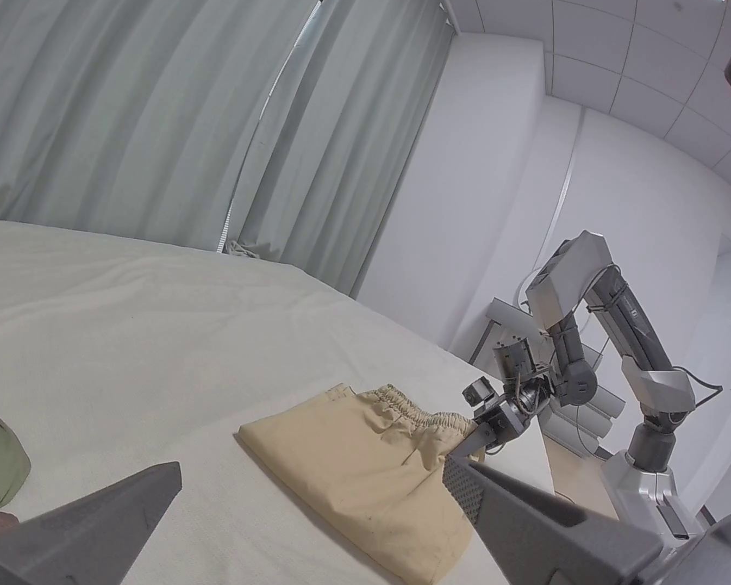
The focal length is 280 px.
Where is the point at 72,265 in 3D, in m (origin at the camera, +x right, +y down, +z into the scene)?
(-0.627, -0.082, 0.411)

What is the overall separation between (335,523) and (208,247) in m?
1.309

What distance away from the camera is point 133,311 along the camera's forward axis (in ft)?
1.244

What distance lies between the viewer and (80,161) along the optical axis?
601 millimetres

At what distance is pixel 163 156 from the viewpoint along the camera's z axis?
2.803ft

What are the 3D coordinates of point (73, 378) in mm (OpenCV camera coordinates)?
(-311, 86, 192)

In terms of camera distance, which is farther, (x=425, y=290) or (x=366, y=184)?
(x=425, y=290)

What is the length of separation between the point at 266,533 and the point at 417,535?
0.135m

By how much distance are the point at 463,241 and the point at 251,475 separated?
222.9 centimetres

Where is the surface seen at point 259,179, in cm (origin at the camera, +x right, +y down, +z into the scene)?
(-50.0, -56.8, 128.5)

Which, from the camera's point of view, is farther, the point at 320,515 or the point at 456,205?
the point at 456,205

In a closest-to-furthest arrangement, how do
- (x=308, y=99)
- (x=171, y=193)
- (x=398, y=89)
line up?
(x=171, y=193)
(x=308, y=99)
(x=398, y=89)

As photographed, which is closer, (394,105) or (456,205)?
(394,105)

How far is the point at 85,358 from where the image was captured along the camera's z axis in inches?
8.90

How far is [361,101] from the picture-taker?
62.72 inches

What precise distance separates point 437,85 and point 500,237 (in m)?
1.439

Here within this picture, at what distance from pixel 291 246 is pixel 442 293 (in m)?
1.218

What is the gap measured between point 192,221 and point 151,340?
94.8 cm

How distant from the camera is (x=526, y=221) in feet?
8.323

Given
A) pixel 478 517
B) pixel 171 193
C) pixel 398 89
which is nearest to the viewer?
pixel 478 517

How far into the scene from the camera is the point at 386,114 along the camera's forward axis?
181.1cm

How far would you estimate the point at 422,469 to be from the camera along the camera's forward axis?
296 mm

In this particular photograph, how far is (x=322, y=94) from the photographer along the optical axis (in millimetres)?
1304
